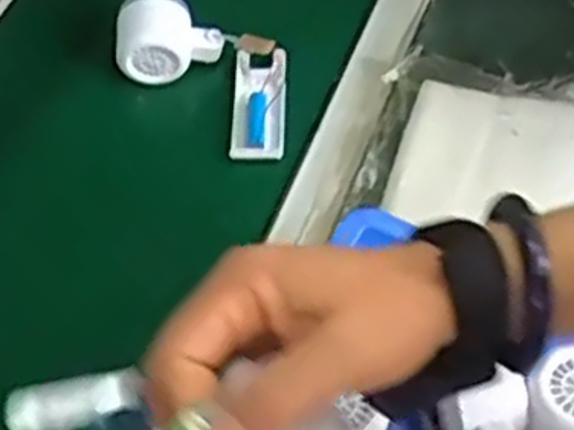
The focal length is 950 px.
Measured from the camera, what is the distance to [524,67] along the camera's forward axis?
0.76 metres

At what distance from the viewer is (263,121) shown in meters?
0.72

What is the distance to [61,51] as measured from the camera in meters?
0.77

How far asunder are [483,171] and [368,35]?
0.459ft

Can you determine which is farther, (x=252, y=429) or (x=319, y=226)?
(x=319, y=226)

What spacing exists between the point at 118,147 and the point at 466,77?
0.936 feet

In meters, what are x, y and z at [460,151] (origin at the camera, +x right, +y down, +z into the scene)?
(0.131, -0.048, 0.724)

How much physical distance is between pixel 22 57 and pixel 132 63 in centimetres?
10.9

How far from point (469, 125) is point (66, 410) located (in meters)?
0.47

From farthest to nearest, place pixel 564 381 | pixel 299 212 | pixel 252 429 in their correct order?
pixel 299 212 > pixel 564 381 > pixel 252 429

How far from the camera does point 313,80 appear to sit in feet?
2.66

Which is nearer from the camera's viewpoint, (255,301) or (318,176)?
(255,301)

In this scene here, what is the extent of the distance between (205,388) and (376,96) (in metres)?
0.44

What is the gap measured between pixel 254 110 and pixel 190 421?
425mm

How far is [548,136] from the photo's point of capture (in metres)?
0.70

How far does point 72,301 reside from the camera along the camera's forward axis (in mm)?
807

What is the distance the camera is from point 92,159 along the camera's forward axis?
0.78 meters

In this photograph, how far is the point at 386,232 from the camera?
586 millimetres

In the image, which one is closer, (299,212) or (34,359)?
(299,212)

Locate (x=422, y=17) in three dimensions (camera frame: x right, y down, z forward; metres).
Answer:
(0.111, -0.163, 0.778)

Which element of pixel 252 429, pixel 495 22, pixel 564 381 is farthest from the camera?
pixel 495 22

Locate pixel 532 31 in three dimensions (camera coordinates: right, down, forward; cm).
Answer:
(19.7, -14.9, 76.9)

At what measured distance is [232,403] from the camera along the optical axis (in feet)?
1.08
